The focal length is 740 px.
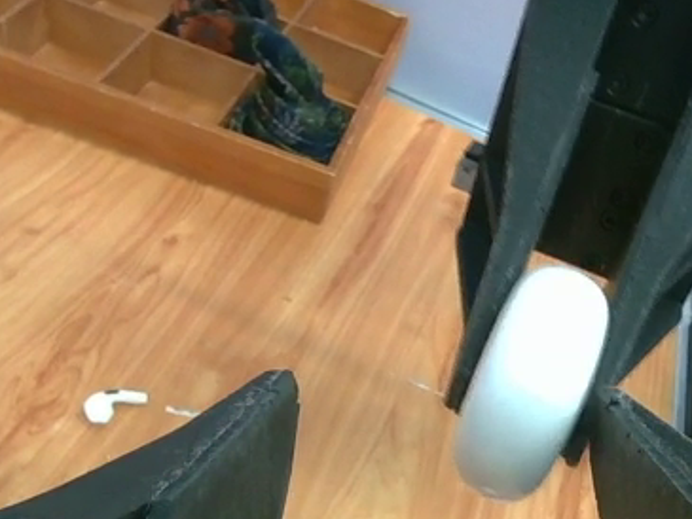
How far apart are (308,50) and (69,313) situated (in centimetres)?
31.8

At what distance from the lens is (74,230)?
505 mm

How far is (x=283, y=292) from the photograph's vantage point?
506 mm

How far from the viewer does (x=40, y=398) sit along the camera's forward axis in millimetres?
417

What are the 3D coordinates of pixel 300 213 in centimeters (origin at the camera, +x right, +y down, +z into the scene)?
(-3.2, -3.3, 55.6)

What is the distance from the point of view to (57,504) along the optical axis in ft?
0.28

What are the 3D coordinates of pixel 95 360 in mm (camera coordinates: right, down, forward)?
(-141, 59, 440)

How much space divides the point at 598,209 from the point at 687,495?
0.439 feet

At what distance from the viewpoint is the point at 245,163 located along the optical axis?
0.54 metres

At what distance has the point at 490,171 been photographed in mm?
204

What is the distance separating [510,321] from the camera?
136 millimetres

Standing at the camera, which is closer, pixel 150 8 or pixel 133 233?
pixel 133 233

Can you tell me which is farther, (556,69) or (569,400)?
(556,69)

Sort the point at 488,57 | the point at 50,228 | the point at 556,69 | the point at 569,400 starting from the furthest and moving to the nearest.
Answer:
the point at 488,57 → the point at 50,228 → the point at 556,69 → the point at 569,400

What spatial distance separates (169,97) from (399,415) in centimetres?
31.8

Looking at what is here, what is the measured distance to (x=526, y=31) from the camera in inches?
6.66

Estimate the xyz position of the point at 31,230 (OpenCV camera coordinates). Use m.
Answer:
(-0.197, -0.018, 0.497)

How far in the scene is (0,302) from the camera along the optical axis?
455mm

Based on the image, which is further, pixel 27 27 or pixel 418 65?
pixel 418 65

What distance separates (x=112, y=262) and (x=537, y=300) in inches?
15.73

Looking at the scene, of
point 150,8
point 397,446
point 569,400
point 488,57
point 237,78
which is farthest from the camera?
point 488,57

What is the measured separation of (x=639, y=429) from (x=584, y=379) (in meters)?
0.02

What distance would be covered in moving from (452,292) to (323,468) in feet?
0.58
